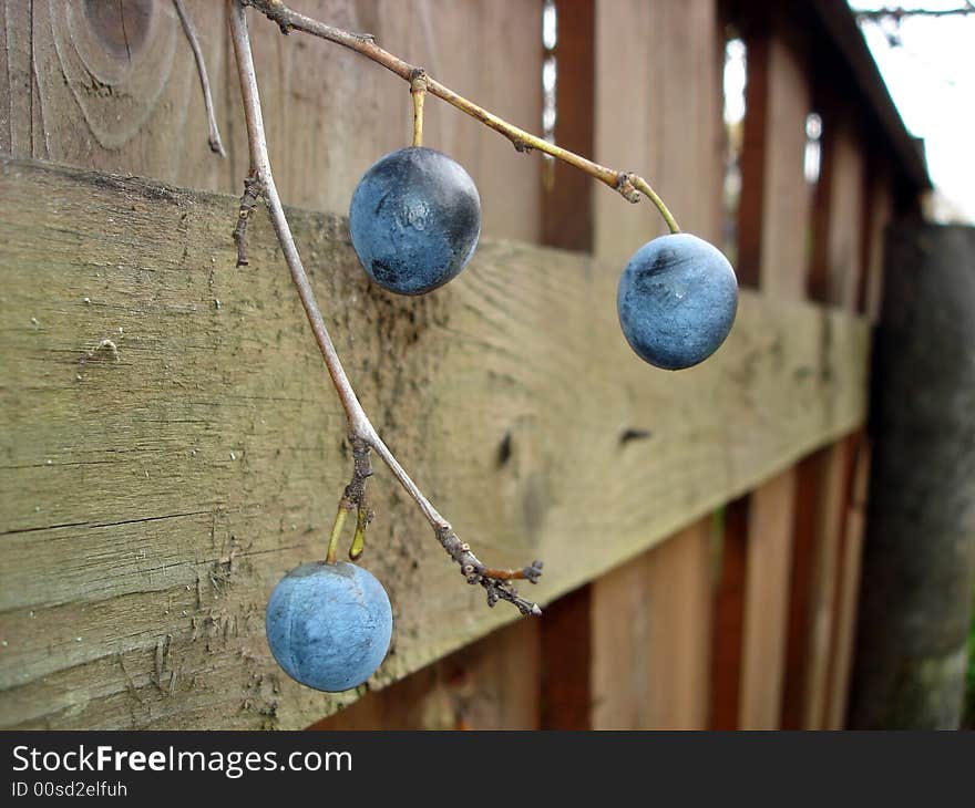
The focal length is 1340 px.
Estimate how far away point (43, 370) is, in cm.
12.6
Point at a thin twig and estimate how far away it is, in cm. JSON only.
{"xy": [245, 214], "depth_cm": 13.2}
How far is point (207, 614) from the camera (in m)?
0.146
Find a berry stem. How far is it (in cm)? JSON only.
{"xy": [418, 104], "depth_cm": 12.6}
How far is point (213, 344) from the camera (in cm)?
14.3
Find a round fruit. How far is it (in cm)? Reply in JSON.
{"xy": [414, 220], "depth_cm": 12.6}
